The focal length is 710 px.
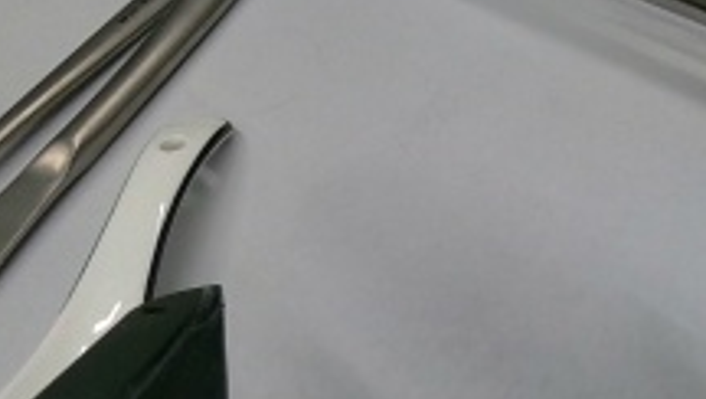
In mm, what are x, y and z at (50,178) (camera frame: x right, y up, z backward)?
(-74, 5, -184)

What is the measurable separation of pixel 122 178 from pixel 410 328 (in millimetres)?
87

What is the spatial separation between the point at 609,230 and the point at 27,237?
0.448ft

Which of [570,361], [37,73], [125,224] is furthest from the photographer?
[37,73]

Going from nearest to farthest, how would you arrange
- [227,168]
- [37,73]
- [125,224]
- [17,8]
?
[125,224] < [227,168] < [37,73] < [17,8]

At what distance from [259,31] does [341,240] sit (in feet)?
0.284

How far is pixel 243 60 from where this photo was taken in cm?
21.2

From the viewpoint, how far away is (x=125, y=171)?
188 millimetres

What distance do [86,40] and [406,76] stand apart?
3.87 inches

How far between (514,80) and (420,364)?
3.52 inches

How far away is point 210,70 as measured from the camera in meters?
0.211

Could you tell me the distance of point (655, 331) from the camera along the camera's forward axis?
136mm

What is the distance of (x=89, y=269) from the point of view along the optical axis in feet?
0.494

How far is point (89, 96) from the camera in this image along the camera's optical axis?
210 mm

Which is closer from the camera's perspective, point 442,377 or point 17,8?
point 442,377

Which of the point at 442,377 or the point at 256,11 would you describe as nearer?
the point at 442,377

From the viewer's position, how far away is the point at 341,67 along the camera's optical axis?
0.669 ft

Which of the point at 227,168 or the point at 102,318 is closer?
the point at 102,318

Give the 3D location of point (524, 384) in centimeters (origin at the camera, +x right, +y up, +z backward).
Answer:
(3.3, -3.5, -13.2)

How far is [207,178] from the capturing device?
18.2cm

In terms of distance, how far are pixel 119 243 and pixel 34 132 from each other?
6.6cm

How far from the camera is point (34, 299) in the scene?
16.1 cm

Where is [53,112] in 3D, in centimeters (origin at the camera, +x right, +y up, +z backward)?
(-8.2, 2.3, -20.7)
